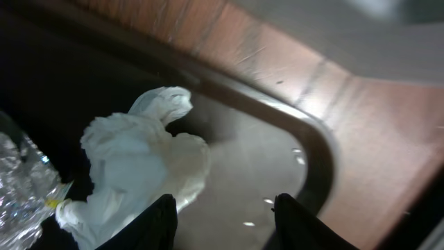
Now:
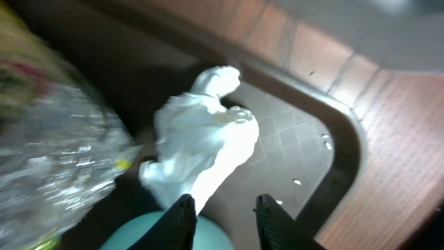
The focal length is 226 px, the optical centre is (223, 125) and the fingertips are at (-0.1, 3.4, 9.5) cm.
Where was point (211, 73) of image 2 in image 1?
[154, 95]
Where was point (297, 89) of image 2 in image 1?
[263, 103]
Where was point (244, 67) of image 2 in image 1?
[200, 80]
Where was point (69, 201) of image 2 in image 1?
out of view
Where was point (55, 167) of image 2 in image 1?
out of view
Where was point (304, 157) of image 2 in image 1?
[274, 175]
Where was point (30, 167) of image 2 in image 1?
out of view
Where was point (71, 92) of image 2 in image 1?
out of view
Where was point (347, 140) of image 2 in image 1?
[318, 153]
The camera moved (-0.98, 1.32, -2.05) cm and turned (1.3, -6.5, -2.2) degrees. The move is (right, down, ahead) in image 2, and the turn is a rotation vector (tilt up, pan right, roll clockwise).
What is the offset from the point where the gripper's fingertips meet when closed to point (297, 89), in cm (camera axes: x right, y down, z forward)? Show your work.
In image 1: (263, 103)
Lens distortion: small
With the camera's turn undone = (263, 103) rotated by (-1.3, 6.5, 2.2) degrees = (291, 110)
Shift in y = 110 - 89 = 21 px
Pixels from centre = 110 - 125 = -15 px
Depth = (focal length × move down - pixels from centre × move ahead) / shift = (226 × 1.32 - (-15) × (-2.05)) / 21 = (298.32 - 30.75) / 21 = 267.57 / 21 = 12.7 cm
Right of the camera = (x - centre x) × depth / focal length = (297 - 223) × 12.7 / 226 = 4.2 cm
Down from the camera = (y - centre y) × depth / focal length = (89 - 125) × 12.7 / 226 = -2.0 cm
From the fingertips = (right, down, depth) - fingertips = (4.2, -2.0, 12.7) - (-0.1, 3.4, 9.5) = (4.3, -5.4, 3.2) cm
Would the fingertips close on that exact spot? no
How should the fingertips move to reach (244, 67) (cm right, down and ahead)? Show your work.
In image 1: (200, 80)
Lens distortion: small
With the camera's turn undone = (200, 80) rotated by (-1.3, 6.5, 2.2) degrees = (227, 85)
Shift in y = 85 - 67 = 18 px
Pixels from centre = 85 - 125 = -40 px
Depth = (focal length × move down - pixels from centre × move ahead) / shift = (226 × 1.32 - (-40) × (-2.05)) / 18 = (298.32 - 82) / 18 = 216.32 / 18 = 12.0 cm
Right of the camera = (x - centre x) × depth / focal length = (244 - 223) × 12.0 / 226 = 1.1 cm
Down from the camera = (y - centre y) × depth / focal length = (67 - 125) × 12.0 / 226 = -3.1 cm
From the fingertips = (right, down, depth) - fingertips = (1.1, -3.1, 12.0) - (-0.1, 3.4, 9.5) = (1.2, -6.5, 2.5) cm
Would the fingertips close on that exact spot? no
